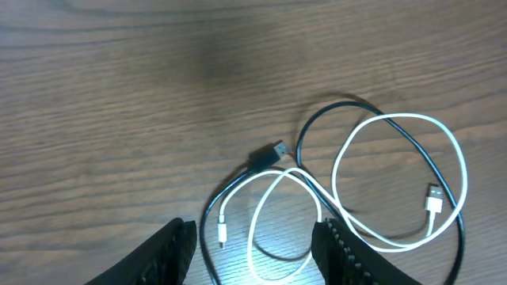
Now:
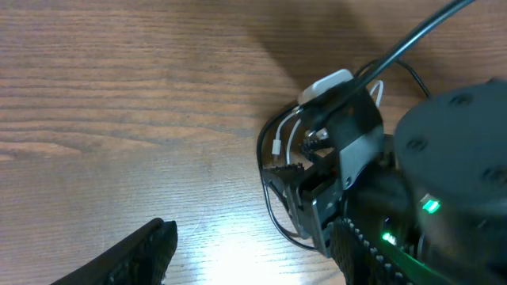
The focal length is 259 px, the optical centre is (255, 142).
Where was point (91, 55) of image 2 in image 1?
[0, 165]
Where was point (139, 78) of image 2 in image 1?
[56, 179]
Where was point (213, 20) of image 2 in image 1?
[129, 101]
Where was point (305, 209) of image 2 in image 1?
out of view
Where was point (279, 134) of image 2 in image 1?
[223, 217]
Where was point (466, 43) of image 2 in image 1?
[439, 65]
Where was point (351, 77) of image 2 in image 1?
moved
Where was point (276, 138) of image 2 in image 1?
[220, 222]
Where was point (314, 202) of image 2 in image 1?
out of view
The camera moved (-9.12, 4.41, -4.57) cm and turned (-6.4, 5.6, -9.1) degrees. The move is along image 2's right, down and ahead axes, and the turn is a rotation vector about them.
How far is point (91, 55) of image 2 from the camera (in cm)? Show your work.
Match in image 1: (0, 165)
Lens distortion: small
Without the rotation = (0, 165) rotated by (6.4, -5.6, 9.1) degrees = (-55, 90)
Parallax in x = -55 − 91 = -146 px
Pixels from centre = -55 − 255 = -310 px
Depth = (focal length × move right − pixels from centre × move ahead) ÷ parallax = (259 × (-9.12) − (-310) × (-4.57)) ÷ (-146) = (-2362.08 − 1416.7) ÷ (-146) = -3778.78 ÷ (-146) = 25.9 cm
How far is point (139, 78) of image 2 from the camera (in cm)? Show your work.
Match in image 1: (56, 179)
Lens distortion: small
Without the rotation = (56, 179) rotated by (6.4, -5.6, 9.1) degrees = (12, 115)
Parallax in x = 12 − 139 = -127 px
Pixels from centre = 12 − 255 = -243 px
Depth = (focal length × move right − pixels from centre × move ahead) ÷ parallax = (259 × (-9.12) − (-243) × (-4.57)) ÷ (-127) = (-2362.08 − 1110.51) ÷ (-127) = -3472.59 ÷ (-127) = 27.3 cm
